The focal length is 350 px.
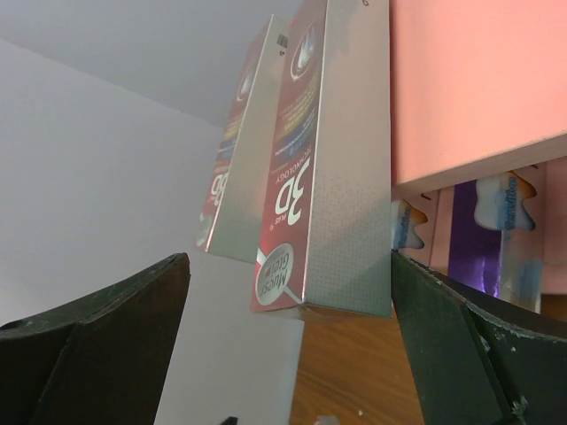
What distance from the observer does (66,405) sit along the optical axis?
0.232 feet

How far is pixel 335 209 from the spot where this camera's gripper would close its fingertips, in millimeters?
30

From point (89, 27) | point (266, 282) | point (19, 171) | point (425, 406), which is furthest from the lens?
point (19, 171)

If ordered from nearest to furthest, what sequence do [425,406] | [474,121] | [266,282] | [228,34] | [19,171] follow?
[425,406], [474,121], [266,282], [228,34], [19,171]

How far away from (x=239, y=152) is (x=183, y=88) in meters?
0.50

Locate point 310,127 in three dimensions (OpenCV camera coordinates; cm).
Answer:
(0.9, -4.1, 15.7)

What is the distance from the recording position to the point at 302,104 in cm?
17.2

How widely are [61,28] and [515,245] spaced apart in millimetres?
715

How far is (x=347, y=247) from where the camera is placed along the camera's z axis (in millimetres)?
138

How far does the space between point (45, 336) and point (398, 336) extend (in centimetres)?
59.2

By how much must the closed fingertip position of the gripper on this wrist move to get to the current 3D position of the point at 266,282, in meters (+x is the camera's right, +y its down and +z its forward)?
(-0.009, 0.011, 0.004)

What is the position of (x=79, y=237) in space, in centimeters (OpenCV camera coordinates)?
(-39.4, 3.7, 64.3)

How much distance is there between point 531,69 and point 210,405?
0.80 metres

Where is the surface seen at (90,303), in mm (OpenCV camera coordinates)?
(-52, 22, 89)

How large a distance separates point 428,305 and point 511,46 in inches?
3.96

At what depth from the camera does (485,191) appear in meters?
0.25

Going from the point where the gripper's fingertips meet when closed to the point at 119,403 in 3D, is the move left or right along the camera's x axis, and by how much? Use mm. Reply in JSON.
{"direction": "left", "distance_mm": 43}

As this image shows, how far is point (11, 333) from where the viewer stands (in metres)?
0.06

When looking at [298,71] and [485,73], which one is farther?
[298,71]

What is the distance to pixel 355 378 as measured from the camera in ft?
2.09

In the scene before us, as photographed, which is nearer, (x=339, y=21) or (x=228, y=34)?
(x=339, y=21)

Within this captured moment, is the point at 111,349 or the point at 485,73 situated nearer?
the point at 111,349

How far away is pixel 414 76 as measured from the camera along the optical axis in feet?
0.56

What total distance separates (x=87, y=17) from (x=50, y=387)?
644 mm

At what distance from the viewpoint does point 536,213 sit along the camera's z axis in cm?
24.9

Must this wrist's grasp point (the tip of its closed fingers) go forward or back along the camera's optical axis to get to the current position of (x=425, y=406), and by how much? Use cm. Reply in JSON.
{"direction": "back", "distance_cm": 4.0}

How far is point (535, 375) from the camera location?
2.38 inches
